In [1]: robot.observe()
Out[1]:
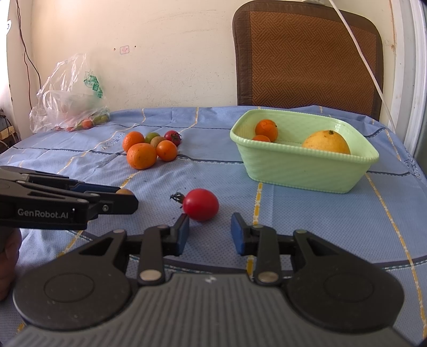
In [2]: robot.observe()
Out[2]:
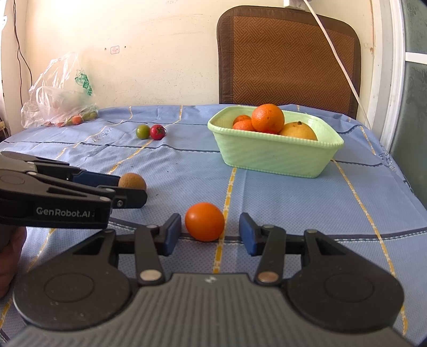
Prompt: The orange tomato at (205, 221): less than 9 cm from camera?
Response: No.

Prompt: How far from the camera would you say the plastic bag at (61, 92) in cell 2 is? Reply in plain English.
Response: It's 45.0 cm away.

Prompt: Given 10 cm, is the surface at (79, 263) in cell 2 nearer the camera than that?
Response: Yes.

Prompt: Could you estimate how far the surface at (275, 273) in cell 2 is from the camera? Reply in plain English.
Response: Roughly 5.7 cm.

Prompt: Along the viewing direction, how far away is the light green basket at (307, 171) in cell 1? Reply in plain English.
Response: Its depth is about 18.2 cm.

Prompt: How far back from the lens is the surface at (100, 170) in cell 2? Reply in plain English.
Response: 24.5 cm, roughly.

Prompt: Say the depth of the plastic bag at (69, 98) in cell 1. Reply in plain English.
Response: Approximately 43.1 cm.

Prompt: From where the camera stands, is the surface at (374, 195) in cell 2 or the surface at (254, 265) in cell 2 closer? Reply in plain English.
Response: The surface at (254, 265) in cell 2 is nearer the lens.

